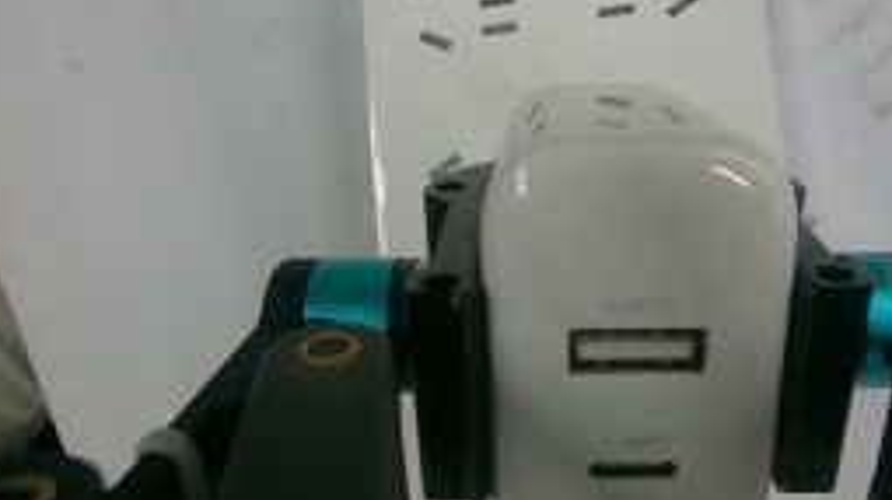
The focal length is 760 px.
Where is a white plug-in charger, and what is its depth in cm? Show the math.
Position in the image: (641, 208)
Endpoints: (491, 340), (781, 340)
Size in pixels = 781 - 491 = 290 px
Real size ≈ 3.3 cm
Distance from the camera = focal length · real size / size in pixels = 760 · 3.3 / 290 = 8.6 cm
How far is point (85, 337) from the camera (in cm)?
20.5
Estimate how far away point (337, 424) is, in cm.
6.6
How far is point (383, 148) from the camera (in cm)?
16.5
